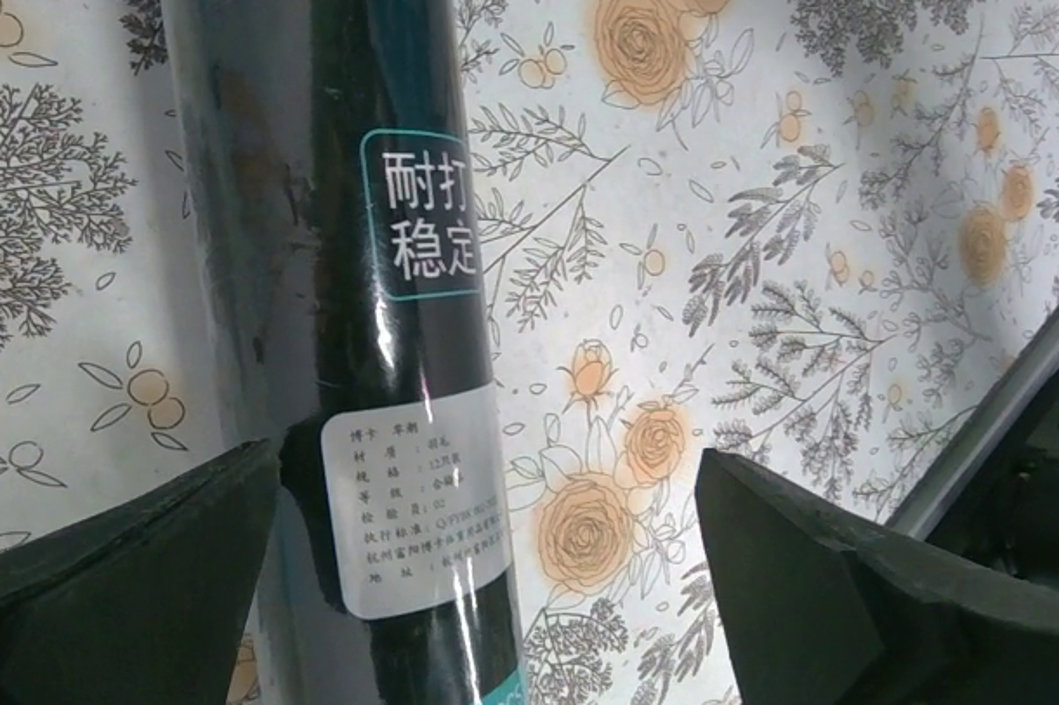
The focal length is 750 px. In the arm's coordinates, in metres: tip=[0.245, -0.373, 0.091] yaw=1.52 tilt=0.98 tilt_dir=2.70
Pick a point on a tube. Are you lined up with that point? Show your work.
Tube: at (311, 33)
Where the gripper would land if it went straight down: (466, 465)
Error right in the picture ≈ -0.030 m
Error up in the picture ≈ 0.088 m
Picture right, in the arm's axes = (cos(yaw), sin(yaw)) = (cos(1.52), sin(1.52)) = (0.051, 0.999)
Picture up, in the arm's axes = (-sin(yaw), cos(yaw)) = (-0.999, 0.051)
Move = error right × picture right + error up × picture up = -0.030 × (0.051, 0.999) + 0.088 × (-0.999, 0.051) = (-0.089, -0.025) m
New position = tip + move = (0.245, -0.373) + (-0.089, -0.025) = (0.156, -0.398) m
Length of the move = √((-0.089)² + (-0.025)²) = 0.092 m
Lined up (within 0.02 m)? 0.092 ≥ 0.02, so no
